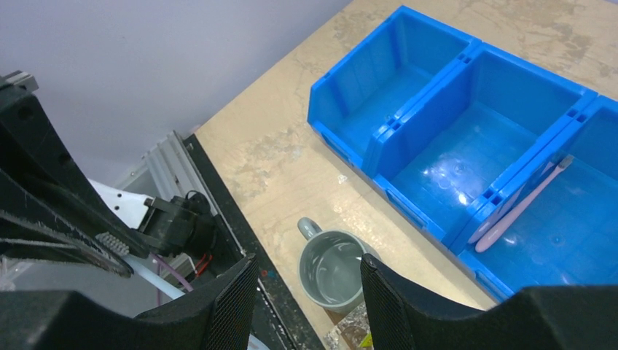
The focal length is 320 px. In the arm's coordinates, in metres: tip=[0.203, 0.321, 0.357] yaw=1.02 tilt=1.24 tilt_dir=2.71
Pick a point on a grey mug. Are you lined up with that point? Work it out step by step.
Grey mug: at (329, 262)
Going straight down, the gripper lands at: (394, 313)
Error right in the image: about -0.080 m
Error up in the image: about 0.068 m
Image right, in the arm's axes = (cos(yaw), sin(yaw)) = (cos(1.02), sin(1.02)) = (0.523, 0.852)
Image up, in the arm's axes = (-sin(yaw), cos(yaw)) = (-0.852, 0.523)
Move = error right * image right + error up * image up = -0.080 * (0.523, 0.852) + 0.068 * (-0.852, 0.523) = (-0.100, -0.033) m
Target = tip + move = (0.203, 0.321) + (-0.100, -0.033) = (0.103, 0.288) m
Distance to move = sqrt((-0.100)^2 + (-0.033)^2) = 0.105 m
Lined up (within 0.02 m)? 0.105 >= 0.02, so no
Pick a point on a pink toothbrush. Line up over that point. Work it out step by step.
Pink toothbrush: at (501, 226)
Going straight down, the gripper lands at: (394, 313)
Error right in the image: about 0.156 m
Error up in the image: about 0.100 m
Image right, in the arm's axes = (cos(yaw), sin(yaw)) = (cos(1.02), sin(1.02)) = (0.523, 0.852)
Image up, in the arm's axes = (-sin(yaw), cos(yaw)) = (-0.852, 0.523)
Move = error right * image right + error up * image up = 0.156 * (0.523, 0.852) + 0.100 * (-0.852, 0.523) = (-0.004, 0.185) m
Target = tip + move = (0.203, 0.321) + (-0.004, 0.185) = (0.199, 0.506) m
Distance to move = sqrt((-0.004)^2 + 0.185^2) = 0.185 m
Lined up already (within 0.02 m)? 0.185 >= 0.02, so no
